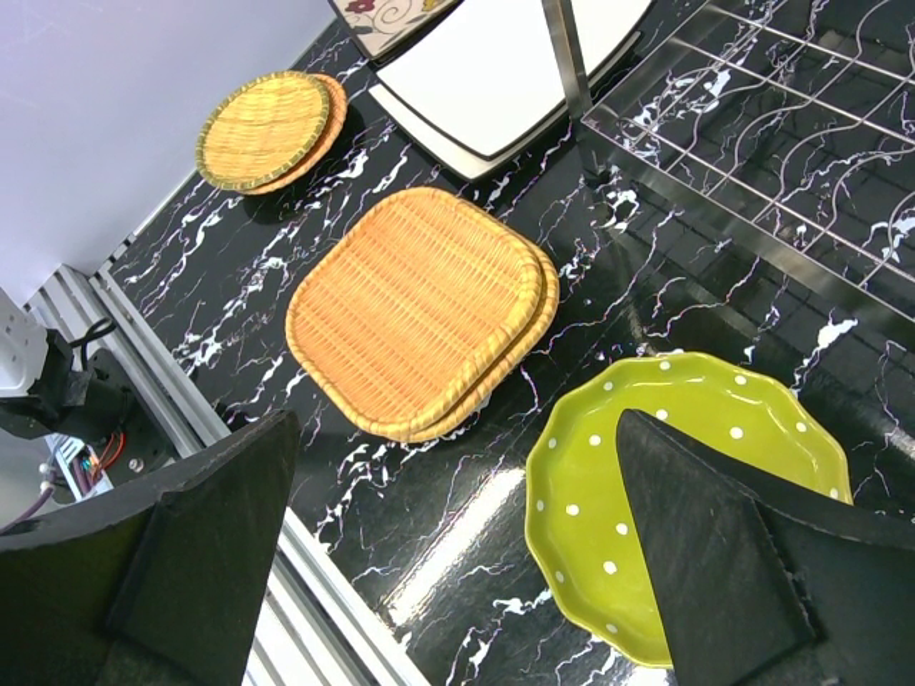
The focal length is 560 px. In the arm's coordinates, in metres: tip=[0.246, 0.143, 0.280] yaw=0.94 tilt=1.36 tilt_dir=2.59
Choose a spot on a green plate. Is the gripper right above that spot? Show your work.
Green plate: at (741, 413)
Going straight down, the gripper lands at: (601, 549)
Error right in the image ≈ 0.101 m
Error up in the image ≈ 0.077 m
Image right, in the arm's axes = (cos(yaw), sin(yaw)) = (cos(0.94), sin(0.94)) = (0.590, 0.808)
Image up, in the arm's axes = (-sin(yaw), cos(yaw)) = (-0.808, 0.590)
Move = error right × image right + error up × image up = 0.101 × (0.590, 0.808) + 0.077 × (-0.808, 0.590) = (-0.003, 0.127) m
New position = tip + move = (0.246, 0.143) + (-0.003, 0.127) = (0.243, 0.270) m
Length of the move = √((-0.003)² + 0.127²) = 0.127 m
Lined up (within 0.02 m)? 0.127 ≥ 0.02, so no
